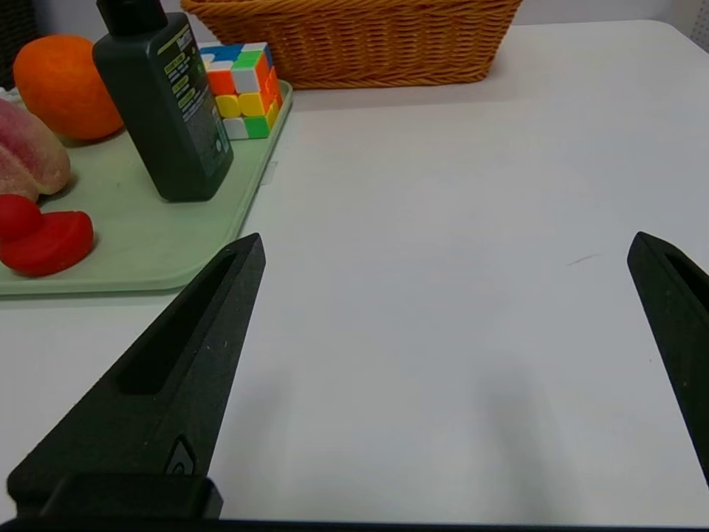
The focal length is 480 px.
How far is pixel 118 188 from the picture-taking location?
0.345m

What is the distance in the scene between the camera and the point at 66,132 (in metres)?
0.399

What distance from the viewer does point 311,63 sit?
0.436 metres

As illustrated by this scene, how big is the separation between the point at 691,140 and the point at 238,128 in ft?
1.114

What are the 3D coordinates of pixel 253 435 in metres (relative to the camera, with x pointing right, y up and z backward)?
(-0.038, -0.065, -0.189)

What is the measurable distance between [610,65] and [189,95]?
0.393 m

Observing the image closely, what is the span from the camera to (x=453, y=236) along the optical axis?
269mm

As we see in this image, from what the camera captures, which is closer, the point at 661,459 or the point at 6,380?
the point at 661,459

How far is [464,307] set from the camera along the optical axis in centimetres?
22.8

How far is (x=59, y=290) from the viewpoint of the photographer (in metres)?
0.268

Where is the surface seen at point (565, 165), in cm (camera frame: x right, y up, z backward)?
(14.4, 6.9, -31.5)

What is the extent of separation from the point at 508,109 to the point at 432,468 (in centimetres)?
31.4

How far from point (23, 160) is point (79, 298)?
121mm

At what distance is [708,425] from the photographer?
0.274 feet

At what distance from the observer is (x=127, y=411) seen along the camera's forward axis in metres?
0.078

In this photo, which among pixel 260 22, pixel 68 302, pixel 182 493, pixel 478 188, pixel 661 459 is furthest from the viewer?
pixel 260 22

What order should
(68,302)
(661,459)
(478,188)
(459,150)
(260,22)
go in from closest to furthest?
(661,459)
(68,302)
(478,188)
(459,150)
(260,22)

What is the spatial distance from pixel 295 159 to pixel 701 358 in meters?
0.305

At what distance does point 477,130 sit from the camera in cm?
36.3

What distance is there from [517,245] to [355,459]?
146 mm

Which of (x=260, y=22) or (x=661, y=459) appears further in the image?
(x=260, y=22)

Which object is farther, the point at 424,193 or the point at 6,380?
the point at 424,193

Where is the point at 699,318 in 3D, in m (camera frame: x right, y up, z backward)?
(0.068, -0.010, -0.088)
